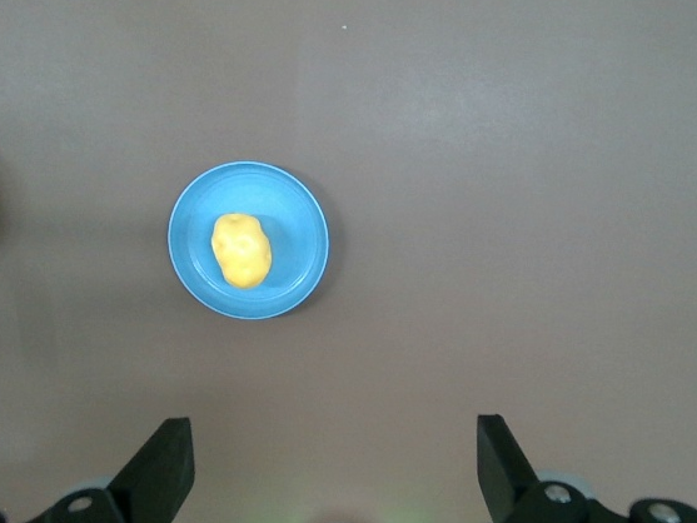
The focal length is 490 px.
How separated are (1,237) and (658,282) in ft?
2.806

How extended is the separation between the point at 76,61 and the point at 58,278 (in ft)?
0.896

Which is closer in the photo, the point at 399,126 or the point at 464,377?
the point at 399,126

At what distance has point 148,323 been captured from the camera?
65.1cm

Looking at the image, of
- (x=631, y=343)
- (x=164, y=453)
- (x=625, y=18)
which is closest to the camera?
(x=164, y=453)

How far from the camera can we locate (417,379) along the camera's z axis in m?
0.657

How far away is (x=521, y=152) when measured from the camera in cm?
59.0

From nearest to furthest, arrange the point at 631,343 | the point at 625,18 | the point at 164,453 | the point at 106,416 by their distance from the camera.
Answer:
the point at 164,453, the point at 625,18, the point at 631,343, the point at 106,416

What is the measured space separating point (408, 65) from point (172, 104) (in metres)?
0.291

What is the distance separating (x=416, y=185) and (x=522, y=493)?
516 millimetres

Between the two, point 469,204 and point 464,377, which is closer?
point 469,204

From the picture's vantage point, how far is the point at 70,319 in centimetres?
65.3

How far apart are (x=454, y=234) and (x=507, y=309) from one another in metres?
0.124

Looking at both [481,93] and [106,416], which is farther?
[106,416]

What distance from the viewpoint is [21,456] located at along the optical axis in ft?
2.291

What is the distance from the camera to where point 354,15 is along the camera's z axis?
1.848ft

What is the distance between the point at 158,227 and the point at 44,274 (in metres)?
0.166

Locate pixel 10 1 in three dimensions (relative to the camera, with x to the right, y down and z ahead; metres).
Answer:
(-0.396, -0.305, 0.571)

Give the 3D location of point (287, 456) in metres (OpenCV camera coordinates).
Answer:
(-0.085, 0.272, 0.687)

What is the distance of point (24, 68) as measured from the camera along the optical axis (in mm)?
587

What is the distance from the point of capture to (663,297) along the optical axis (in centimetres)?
62.3

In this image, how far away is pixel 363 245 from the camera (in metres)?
0.621

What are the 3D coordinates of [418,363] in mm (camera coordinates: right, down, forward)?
(95, 137, 652)
